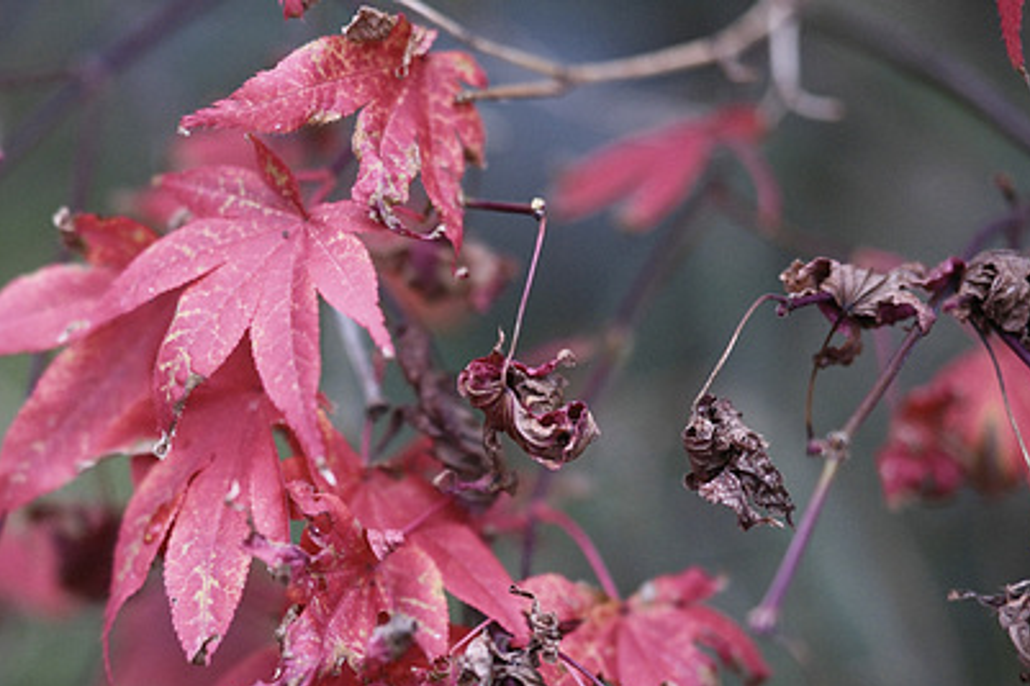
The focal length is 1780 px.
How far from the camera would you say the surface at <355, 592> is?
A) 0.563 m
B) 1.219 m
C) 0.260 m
C
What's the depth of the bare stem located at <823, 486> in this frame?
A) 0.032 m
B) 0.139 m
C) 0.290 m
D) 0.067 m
C
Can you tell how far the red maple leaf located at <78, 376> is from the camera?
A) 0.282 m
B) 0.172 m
A
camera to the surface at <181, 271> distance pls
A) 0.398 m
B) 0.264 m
B
